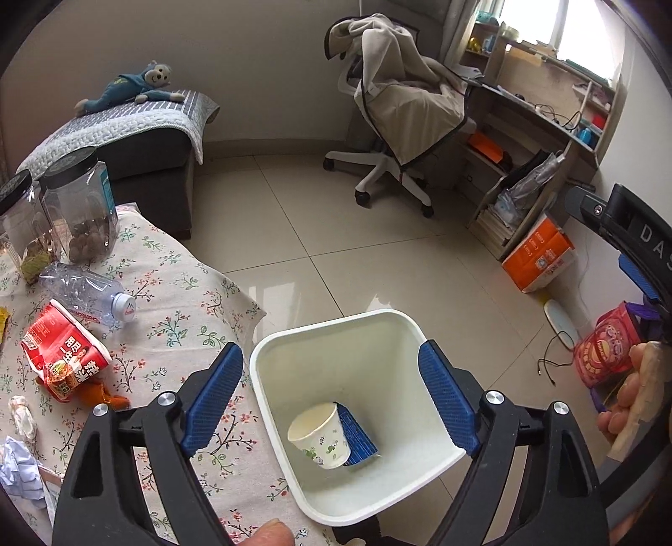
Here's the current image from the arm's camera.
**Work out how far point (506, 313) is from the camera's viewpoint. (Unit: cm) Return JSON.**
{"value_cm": 81.1}

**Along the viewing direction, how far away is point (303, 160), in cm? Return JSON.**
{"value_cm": 120.4}

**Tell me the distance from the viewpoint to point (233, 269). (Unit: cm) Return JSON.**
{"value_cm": 66.1}

